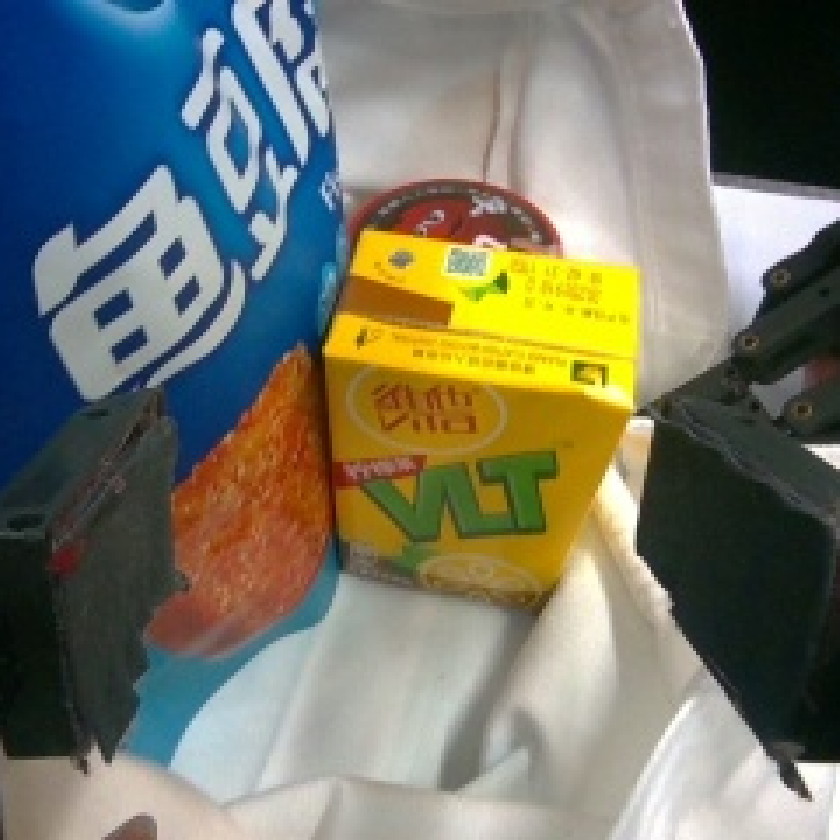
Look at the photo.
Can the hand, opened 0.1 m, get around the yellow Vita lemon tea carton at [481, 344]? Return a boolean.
true

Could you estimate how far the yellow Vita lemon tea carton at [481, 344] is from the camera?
15.6 cm

